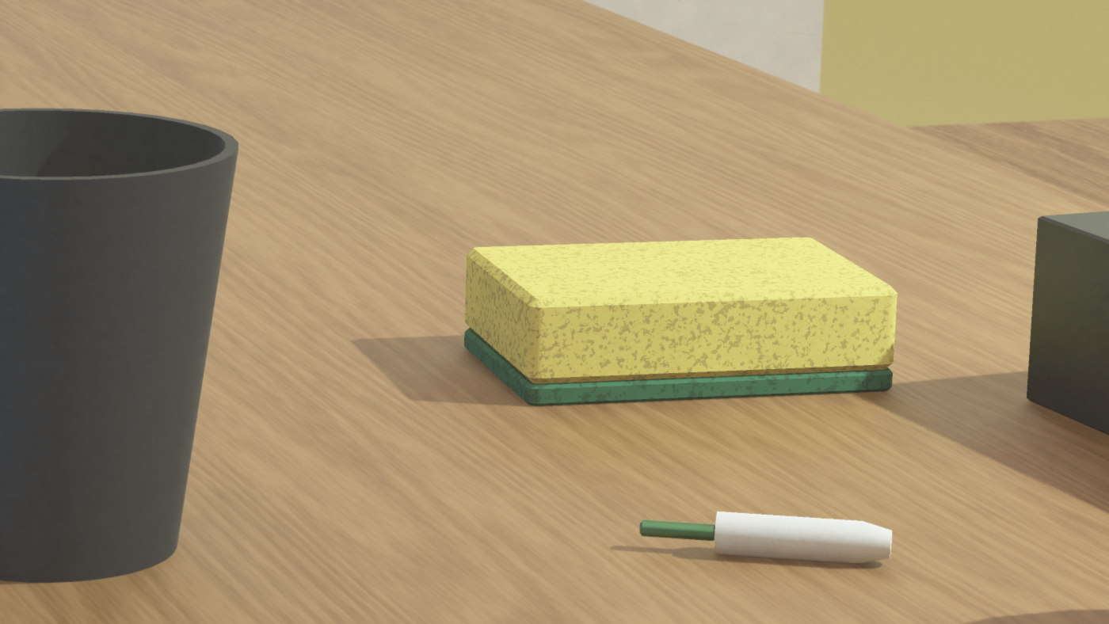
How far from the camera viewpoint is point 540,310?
1.026 metres

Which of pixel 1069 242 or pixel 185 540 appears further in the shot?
pixel 1069 242

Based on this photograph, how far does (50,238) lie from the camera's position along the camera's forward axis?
83.6cm

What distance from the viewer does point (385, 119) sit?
1441mm

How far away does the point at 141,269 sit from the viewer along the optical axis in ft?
2.777

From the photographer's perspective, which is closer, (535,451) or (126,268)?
(126,268)

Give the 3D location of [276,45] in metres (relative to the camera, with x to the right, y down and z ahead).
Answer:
(-0.116, -0.111, 1.598)

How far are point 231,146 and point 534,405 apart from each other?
7.20 inches

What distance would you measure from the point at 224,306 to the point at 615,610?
30.5cm

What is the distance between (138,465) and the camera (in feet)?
2.836

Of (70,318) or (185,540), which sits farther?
(185,540)

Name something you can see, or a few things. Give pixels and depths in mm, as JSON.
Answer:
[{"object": "sponge", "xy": [678, 321], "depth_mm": 1038}]

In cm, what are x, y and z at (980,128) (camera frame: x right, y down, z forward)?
(63.2, -27.2, 570.4)

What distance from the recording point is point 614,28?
1.673 meters

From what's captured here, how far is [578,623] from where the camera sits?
0.849 m

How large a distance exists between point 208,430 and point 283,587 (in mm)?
137

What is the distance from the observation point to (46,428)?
85.1cm

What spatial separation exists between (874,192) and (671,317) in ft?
1.026
